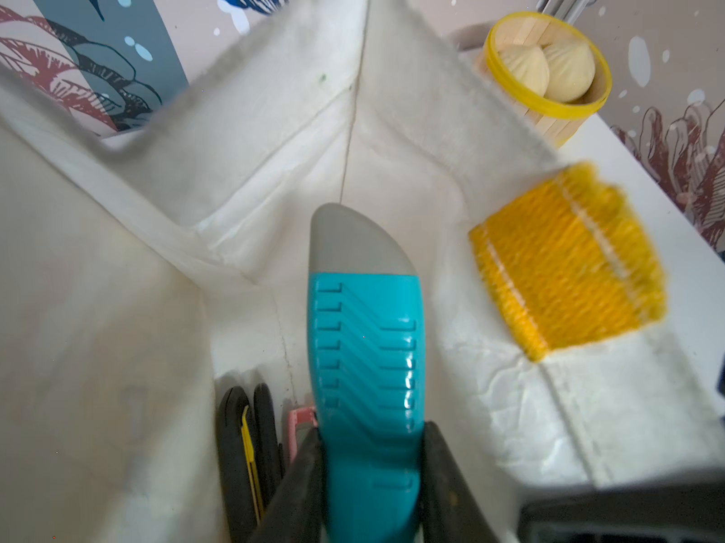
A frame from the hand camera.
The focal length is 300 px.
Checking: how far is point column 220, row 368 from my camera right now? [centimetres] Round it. Looks like 26cm.
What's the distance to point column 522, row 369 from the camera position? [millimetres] I'd say 84mm.
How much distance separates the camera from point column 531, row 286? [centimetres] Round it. Somewhere near 7cm.
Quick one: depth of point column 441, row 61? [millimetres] It's about 76mm away.
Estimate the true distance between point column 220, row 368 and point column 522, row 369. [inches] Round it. My estimate is 10in.
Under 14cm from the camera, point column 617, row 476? Yes.
